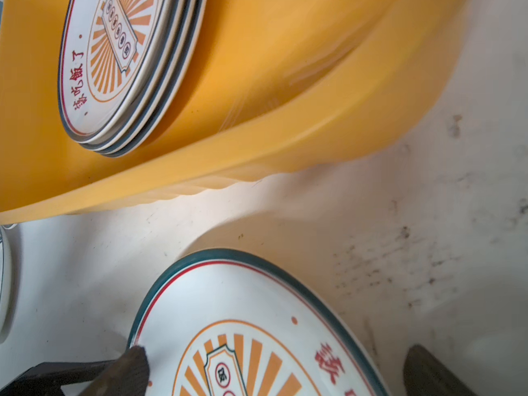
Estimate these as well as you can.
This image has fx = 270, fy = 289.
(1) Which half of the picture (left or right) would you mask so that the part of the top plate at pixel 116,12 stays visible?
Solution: right
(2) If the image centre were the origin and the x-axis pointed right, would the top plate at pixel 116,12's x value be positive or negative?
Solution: negative
